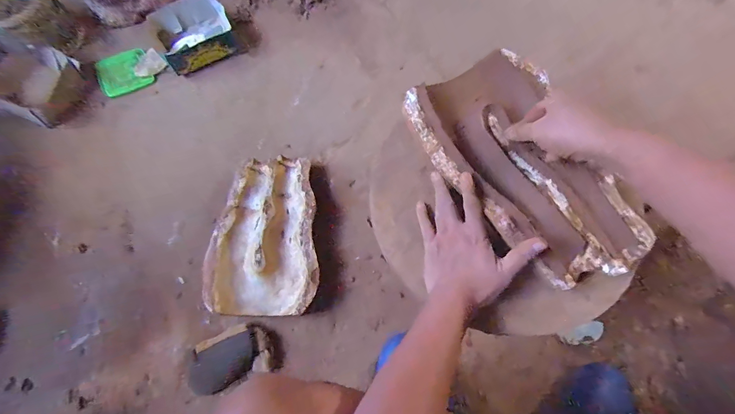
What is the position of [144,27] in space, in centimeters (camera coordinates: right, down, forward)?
(-60.3, -48.4, 91.5)

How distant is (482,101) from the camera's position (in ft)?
1.690

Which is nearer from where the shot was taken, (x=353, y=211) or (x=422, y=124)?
(x=422, y=124)

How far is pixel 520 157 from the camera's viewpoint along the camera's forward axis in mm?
483

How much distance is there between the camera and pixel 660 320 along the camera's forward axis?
27.87 inches

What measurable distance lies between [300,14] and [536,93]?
0.752m

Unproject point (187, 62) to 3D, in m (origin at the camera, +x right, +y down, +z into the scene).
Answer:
(-0.484, -0.387, 0.910)

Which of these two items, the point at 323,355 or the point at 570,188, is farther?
the point at 323,355

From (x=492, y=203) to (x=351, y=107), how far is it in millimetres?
581

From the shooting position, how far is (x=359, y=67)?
0.966m

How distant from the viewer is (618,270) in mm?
417

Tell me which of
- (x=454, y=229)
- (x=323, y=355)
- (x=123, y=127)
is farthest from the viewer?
(x=123, y=127)

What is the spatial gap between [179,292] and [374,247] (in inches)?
16.79

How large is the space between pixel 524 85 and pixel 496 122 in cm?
8.4

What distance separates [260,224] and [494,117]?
1.639 feet

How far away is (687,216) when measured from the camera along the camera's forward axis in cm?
31.1

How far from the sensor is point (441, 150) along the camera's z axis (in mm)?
449

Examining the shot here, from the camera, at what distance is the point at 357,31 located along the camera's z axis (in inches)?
39.54

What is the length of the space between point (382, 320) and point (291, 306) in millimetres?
193

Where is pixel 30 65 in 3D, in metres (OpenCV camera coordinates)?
(-0.837, -0.351, 0.842)

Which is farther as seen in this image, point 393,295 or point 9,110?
point 9,110

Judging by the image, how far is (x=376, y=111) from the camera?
910mm

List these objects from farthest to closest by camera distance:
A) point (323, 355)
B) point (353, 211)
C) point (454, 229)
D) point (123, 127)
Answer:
point (123, 127) > point (353, 211) > point (323, 355) > point (454, 229)
